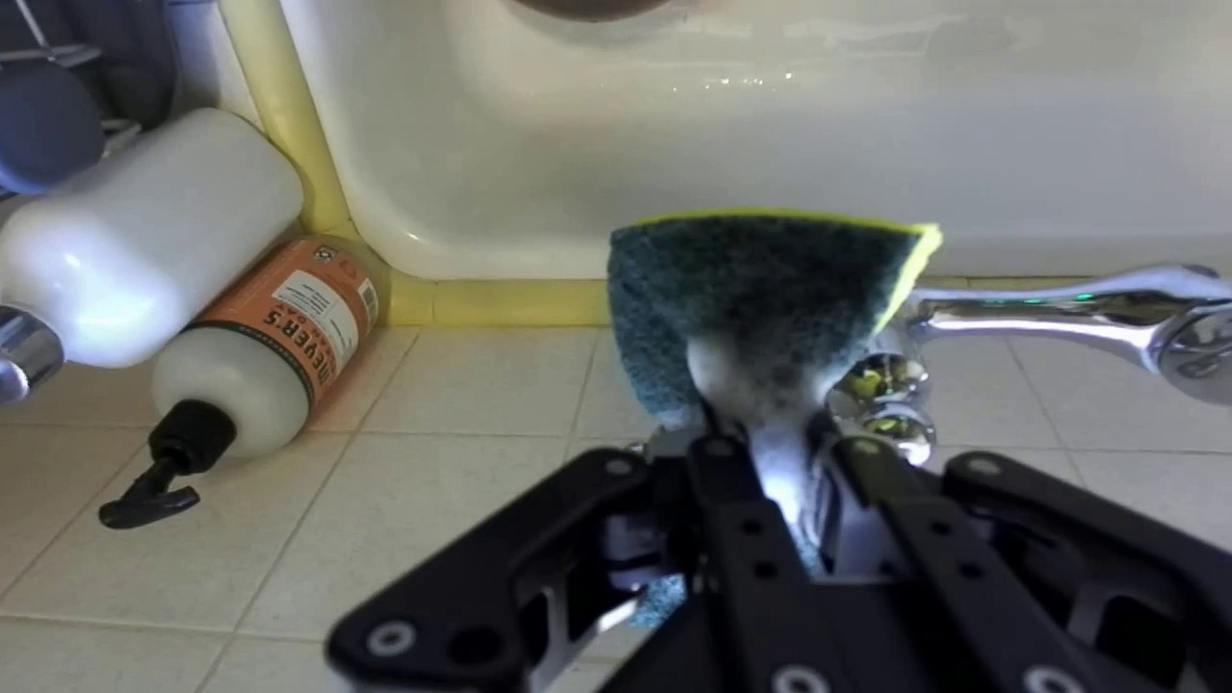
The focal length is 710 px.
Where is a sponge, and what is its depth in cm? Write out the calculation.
Pixel: (759, 274)
Edge pixels: (609, 267), (843, 374)
Size in the image = √((843 − 609)² + (374 − 267)²) = 257 px
Real size ≈ 5.4 cm
Distance = focal length × real size / size in the image = 710 × 5.4 / 257 = 14.9 cm
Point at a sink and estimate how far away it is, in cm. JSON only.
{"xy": [867, 163], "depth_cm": 44.7}
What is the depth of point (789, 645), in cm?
7.4
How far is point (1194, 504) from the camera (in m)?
0.282
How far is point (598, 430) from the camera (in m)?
0.342
